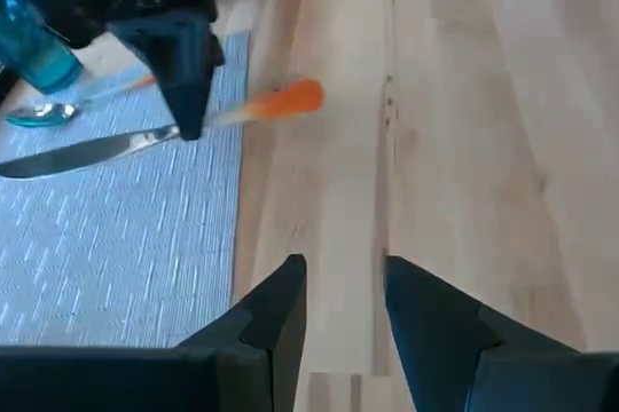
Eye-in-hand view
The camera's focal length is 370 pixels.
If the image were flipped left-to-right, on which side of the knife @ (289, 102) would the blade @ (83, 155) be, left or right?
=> right
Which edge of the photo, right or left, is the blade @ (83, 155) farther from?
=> right
